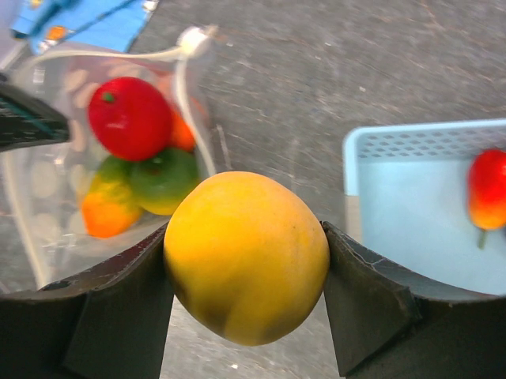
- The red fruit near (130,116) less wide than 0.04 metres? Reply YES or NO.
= NO
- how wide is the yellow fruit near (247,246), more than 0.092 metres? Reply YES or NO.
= NO
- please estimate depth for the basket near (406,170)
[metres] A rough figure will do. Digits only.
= 0.35
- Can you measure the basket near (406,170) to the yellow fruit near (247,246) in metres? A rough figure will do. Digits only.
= 0.31
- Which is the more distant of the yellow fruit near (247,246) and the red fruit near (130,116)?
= red fruit
